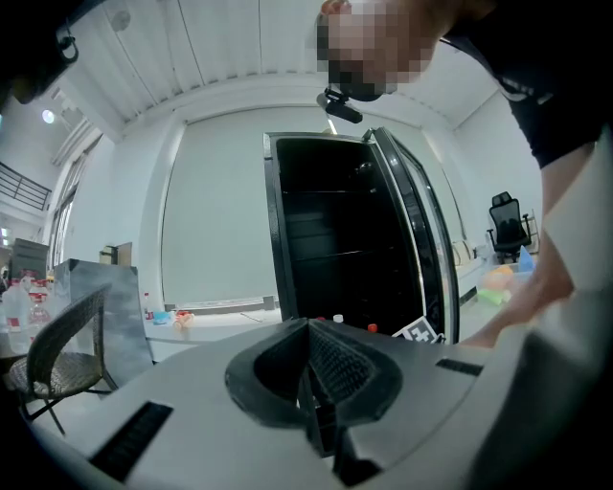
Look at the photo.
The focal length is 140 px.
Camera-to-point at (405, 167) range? 355 mm
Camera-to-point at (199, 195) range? 1081 mm
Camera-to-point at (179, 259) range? 966 mm
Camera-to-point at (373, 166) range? 438 mm
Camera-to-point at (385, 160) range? 405 mm
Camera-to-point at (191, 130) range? 1203 mm
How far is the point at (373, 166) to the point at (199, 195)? 1359 mm
